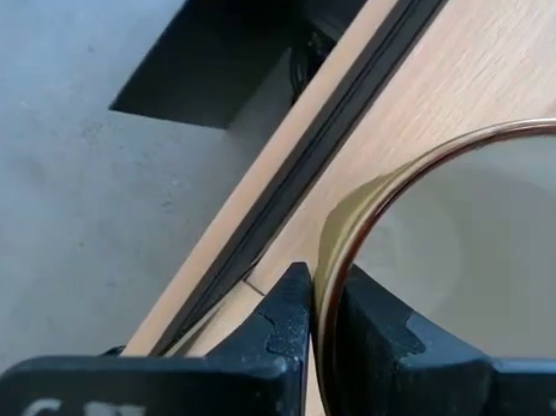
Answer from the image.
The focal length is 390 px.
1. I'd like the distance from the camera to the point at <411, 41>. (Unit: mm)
206
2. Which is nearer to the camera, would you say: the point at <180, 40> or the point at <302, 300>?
point at <302, 300>
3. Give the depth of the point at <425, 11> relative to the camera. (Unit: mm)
204
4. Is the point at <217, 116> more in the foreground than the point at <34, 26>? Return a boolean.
True
